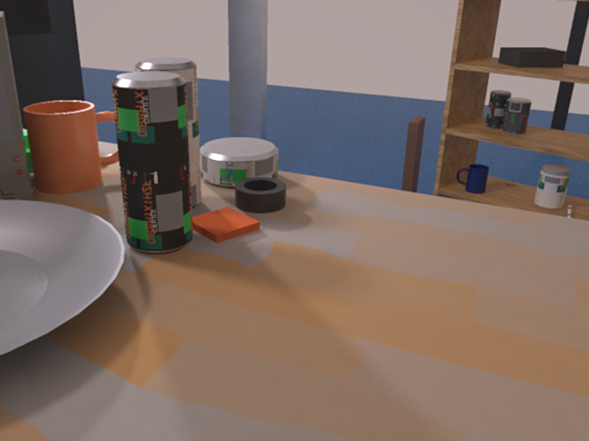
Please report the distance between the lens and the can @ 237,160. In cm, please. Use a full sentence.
The distance from the camera to the can @ 237,160 is 56.6 cm.
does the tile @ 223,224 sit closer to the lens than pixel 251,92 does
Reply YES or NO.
YES
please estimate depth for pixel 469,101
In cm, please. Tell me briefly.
The scene depth at pixel 469,101 is 201.1 cm.
